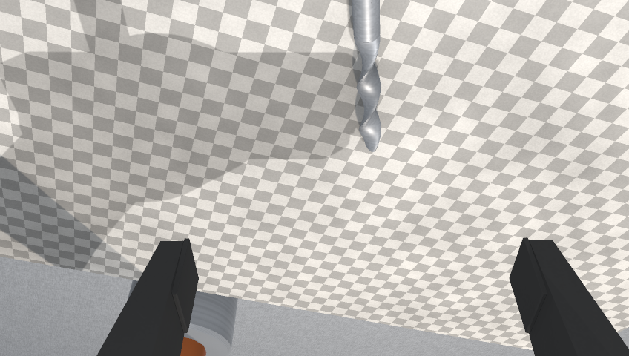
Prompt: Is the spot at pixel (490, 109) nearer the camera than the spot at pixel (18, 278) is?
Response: Yes.

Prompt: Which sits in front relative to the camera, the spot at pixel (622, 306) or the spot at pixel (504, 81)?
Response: The spot at pixel (504, 81).

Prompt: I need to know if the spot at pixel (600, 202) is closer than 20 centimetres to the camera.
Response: No.

